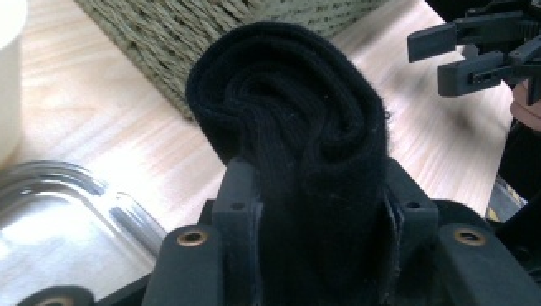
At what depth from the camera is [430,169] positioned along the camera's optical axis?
0.292 meters

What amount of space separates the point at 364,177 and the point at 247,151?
1.21 inches

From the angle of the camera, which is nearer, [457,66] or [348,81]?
[348,81]

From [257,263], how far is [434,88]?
0.340 meters

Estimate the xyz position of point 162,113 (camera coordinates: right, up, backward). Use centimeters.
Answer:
(-6.0, 2.2, -20.2)

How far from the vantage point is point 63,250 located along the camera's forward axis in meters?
0.148

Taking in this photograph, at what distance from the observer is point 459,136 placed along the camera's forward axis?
337 millimetres

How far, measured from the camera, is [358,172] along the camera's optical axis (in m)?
0.071

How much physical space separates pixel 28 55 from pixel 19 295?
0.381ft

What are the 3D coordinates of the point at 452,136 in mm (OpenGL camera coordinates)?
(170, 15, -331)

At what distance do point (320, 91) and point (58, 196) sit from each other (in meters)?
0.130

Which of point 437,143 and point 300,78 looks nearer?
point 300,78

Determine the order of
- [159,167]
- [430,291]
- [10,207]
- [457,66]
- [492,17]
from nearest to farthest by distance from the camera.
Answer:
[430,291]
[10,207]
[159,167]
[457,66]
[492,17]

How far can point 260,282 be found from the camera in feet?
0.253

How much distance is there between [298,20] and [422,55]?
15.4cm

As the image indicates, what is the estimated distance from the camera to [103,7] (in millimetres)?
196

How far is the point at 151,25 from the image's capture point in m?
0.182

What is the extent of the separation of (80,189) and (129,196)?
2.1 centimetres

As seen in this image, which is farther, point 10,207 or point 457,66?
point 457,66

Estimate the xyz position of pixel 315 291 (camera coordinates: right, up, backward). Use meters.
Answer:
(0.010, -0.031, -0.080)

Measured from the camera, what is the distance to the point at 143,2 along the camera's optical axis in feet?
0.577

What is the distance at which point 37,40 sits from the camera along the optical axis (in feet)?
0.615

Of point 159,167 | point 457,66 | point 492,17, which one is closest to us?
point 159,167
